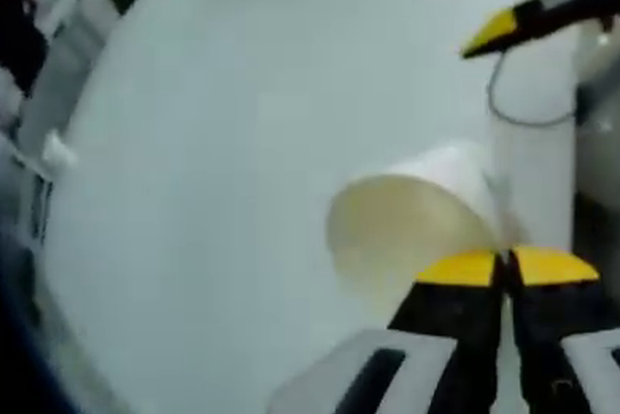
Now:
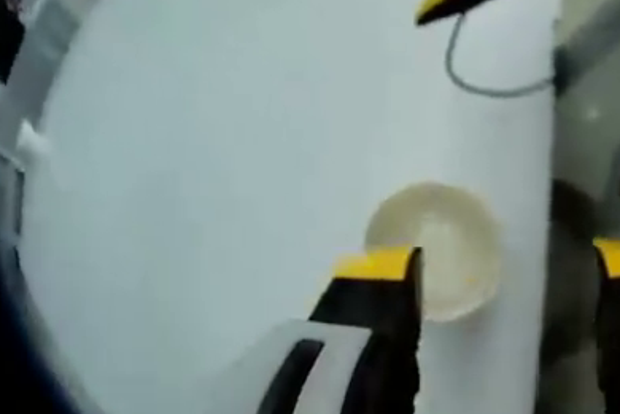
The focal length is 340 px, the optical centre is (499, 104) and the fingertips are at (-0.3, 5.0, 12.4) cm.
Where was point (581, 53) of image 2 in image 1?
[598, 87]
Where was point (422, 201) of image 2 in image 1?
[459, 211]
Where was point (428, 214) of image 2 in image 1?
[466, 223]
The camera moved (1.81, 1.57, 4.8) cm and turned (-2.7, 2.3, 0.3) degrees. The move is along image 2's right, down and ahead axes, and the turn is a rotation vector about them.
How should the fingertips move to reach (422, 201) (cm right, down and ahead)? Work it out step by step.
In image 1: (459, 211)
Lens distortion: too large to triangulate
Depth by eye ~ 17.7 cm
Right of the camera ~ -4.2 cm
Down from the camera ~ 5.3 cm
From the fingertips = (right, down, depth) - fingertips = (-4.2, 5.3, 17.7) - (-0.3, 5.0, 12.4) = (-3.9, 0.3, 5.3) cm
If I closed now, would that point be between the fingertips? no
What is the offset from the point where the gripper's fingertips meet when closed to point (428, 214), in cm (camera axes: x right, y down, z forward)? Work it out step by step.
In image 1: (466, 223)
Lens distortion: too large to triangulate
Depth by eye ~ 18.0 cm
Right of the camera ~ -4.0 cm
Down from the camera ~ 6.1 cm
From the fingertips = (right, down, depth) - fingertips = (-4.0, 6.1, 18.0) - (-0.3, 5.0, 12.4) = (-3.7, 1.1, 5.6) cm
If I closed now, would that point be between the fingertips? no
